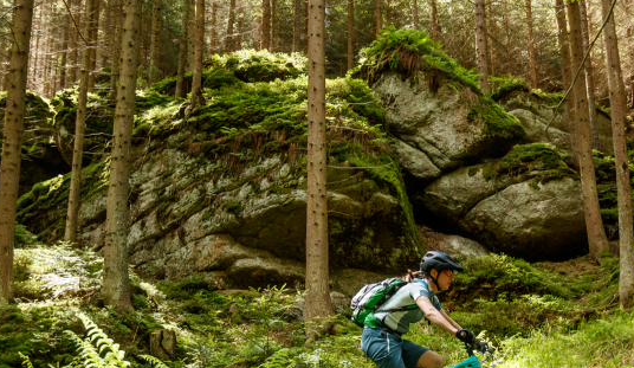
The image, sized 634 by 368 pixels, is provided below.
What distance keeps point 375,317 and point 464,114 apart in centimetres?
1202

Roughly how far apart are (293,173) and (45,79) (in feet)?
83.6

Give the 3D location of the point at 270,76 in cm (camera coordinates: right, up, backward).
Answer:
(-148, 343, -1887)

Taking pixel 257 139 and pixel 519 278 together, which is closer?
pixel 519 278

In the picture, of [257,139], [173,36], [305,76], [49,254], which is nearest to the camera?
[49,254]

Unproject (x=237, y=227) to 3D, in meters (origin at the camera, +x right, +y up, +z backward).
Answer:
(-1.82, -1.04, -13.11)

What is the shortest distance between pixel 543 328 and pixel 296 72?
12582mm

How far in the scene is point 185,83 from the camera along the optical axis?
19.8 metres

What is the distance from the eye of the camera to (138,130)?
16269 millimetres

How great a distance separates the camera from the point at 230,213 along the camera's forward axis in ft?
43.3

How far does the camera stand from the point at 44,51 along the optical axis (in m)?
36.3

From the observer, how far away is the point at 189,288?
12.4 meters

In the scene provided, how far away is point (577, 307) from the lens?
34.1 ft

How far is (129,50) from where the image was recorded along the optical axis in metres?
11.7

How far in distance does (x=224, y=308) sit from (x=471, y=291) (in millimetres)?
5216

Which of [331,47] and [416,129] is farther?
[331,47]

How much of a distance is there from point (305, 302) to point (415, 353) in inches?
218

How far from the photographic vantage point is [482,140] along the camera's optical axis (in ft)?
51.3

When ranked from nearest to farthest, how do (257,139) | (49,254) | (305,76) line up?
(49,254), (257,139), (305,76)

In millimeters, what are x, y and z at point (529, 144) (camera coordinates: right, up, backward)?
(6135, 1100, -16144)

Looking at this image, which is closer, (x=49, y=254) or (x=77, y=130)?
(x=49, y=254)

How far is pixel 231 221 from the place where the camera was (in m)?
13.1

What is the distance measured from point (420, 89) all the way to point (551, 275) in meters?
6.60
